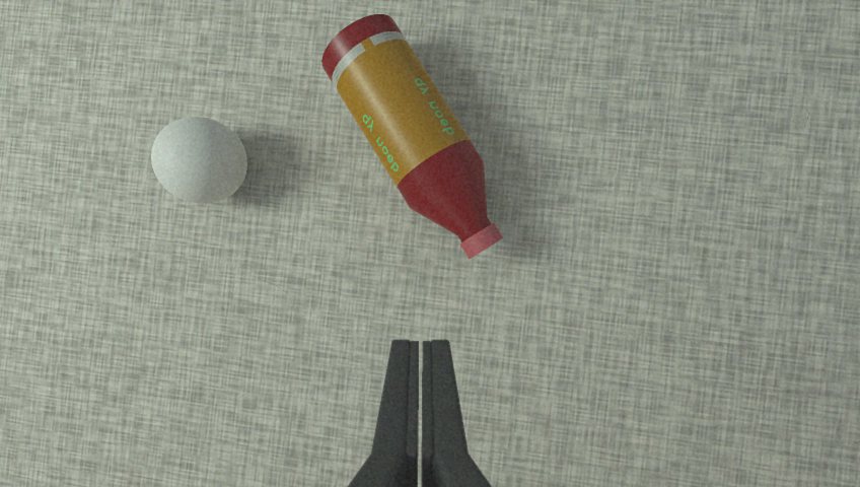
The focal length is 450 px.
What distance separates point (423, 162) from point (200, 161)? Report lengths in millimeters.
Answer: 161 mm.
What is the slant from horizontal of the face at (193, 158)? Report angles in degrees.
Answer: 24°.
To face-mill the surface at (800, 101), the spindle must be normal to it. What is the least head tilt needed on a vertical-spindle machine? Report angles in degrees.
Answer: 0°.
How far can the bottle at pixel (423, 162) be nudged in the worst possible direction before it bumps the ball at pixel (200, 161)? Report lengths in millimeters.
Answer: 86 mm.
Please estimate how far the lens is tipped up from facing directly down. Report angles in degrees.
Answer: 5°.
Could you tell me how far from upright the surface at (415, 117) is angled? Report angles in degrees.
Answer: 80°.
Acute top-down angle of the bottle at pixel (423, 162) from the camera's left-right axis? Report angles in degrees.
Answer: 58°.
